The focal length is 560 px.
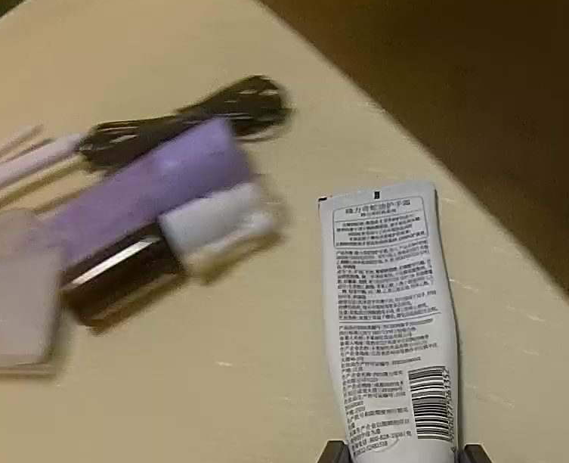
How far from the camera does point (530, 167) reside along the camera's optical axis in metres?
0.162

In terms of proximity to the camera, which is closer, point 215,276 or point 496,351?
point 496,351

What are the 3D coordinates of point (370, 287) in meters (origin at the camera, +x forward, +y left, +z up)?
(0.164, -0.025, -0.016)

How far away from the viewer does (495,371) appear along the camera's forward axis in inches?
6.77

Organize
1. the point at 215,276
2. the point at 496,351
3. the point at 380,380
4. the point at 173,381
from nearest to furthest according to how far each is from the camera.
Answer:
the point at 380,380, the point at 496,351, the point at 173,381, the point at 215,276

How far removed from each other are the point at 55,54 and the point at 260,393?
0.292 metres

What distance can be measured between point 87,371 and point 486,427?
151 millimetres

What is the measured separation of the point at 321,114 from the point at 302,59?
0.046 meters

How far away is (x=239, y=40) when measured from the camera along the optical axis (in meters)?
0.311

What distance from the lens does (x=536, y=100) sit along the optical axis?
141mm

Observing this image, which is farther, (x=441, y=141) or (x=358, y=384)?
(x=441, y=141)

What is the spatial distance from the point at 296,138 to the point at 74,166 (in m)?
0.119

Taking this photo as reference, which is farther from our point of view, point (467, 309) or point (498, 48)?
point (467, 309)

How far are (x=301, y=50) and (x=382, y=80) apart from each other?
0.075 meters

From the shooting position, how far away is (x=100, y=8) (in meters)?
0.383

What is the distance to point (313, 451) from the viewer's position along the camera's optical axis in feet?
0.563

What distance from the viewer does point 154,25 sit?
345mm

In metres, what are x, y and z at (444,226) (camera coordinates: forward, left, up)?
(0.209, -0.061, 0.002)

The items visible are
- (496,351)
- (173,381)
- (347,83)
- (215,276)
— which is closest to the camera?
(496,351)

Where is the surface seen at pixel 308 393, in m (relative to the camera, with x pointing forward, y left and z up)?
(0.184, -0.007, -0.054)

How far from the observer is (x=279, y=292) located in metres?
0.209

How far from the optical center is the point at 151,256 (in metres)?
0.209

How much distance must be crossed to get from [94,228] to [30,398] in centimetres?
7.4
